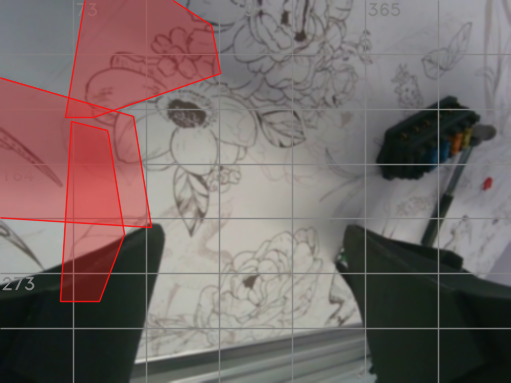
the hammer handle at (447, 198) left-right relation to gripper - right
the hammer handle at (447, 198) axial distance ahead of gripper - 156 mm
